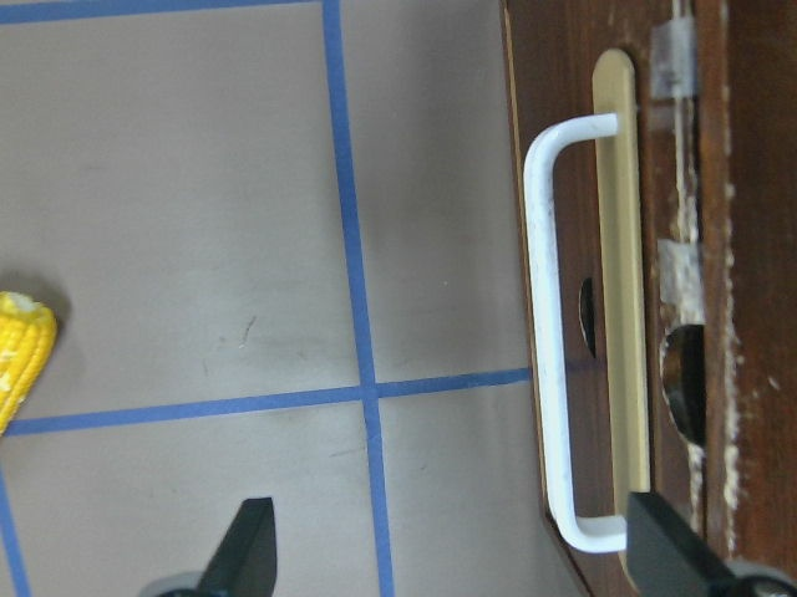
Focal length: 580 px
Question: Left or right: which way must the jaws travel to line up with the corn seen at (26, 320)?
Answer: From what I can see, left.

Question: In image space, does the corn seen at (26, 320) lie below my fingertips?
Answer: No.

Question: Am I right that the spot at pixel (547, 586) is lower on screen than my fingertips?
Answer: Yes.

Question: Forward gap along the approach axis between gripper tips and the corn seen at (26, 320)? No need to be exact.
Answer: Approx. 6 in.

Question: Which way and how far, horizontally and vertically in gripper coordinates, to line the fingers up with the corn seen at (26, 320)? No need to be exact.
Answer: Move 9 in left and 1 in up.

